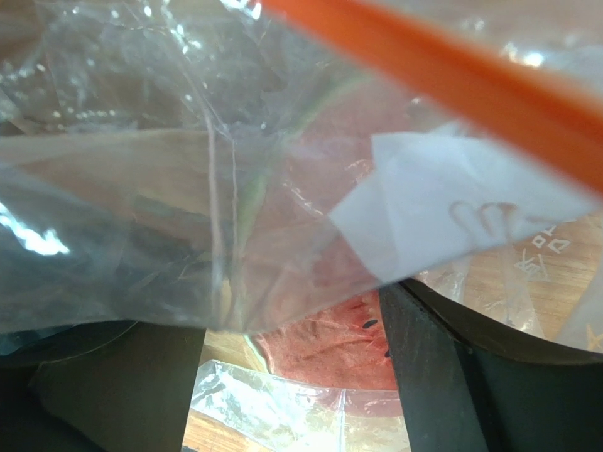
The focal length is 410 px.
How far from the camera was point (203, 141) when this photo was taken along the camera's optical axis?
167 mm

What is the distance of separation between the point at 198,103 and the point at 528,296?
145mm

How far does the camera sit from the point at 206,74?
0.155 meters

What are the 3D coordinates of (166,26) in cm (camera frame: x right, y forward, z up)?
(-5.1, 15.1, 7.5)

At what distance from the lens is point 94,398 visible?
6.6 cm

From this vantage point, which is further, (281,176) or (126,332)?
(281,176)

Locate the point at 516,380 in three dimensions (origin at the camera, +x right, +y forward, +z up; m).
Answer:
(0.031, 0.058, -0.022)

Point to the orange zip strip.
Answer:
[505,103]

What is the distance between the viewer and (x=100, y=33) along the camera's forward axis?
0.527ft

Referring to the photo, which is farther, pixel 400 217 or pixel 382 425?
pixel 382 425

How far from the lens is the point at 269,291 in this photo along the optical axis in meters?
0.173

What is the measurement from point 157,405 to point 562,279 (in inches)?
5.29

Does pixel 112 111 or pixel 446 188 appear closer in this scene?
pixel 446 188

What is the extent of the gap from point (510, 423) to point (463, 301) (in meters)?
0.100

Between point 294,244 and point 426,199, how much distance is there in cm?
5.6

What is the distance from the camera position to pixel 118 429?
0.074 meters

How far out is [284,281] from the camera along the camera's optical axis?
0.565 ft

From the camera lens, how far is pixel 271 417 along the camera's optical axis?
19.1 centimetres
